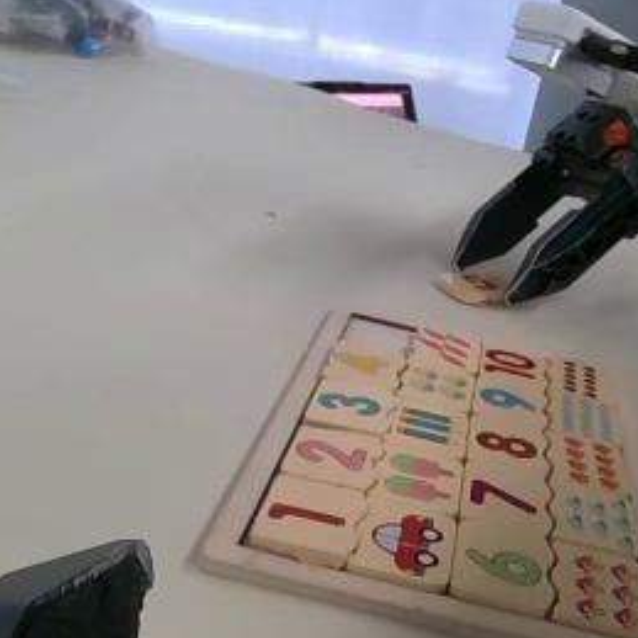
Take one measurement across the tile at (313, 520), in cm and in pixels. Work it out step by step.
Physical size ≈ 2.7 cm
Edge pixels: (260, 507), (355, 532)
Apparent size = √((355 − 260)² + (532 − 507)²) = 98 px
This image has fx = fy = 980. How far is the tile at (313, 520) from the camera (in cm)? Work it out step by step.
Depth = focal length × physical size ÷ apparent size = 980 × 2.7 ÷ 98 = 27.0 cm
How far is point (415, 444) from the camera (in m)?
0.321
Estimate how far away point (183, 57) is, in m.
0.849
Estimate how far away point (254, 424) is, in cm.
30.6
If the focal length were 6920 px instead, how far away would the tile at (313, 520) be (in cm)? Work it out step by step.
Depth = focal length × physical size ÷ apparent size = 6920 × 2.7 ÷ 98 = 190.7 cm
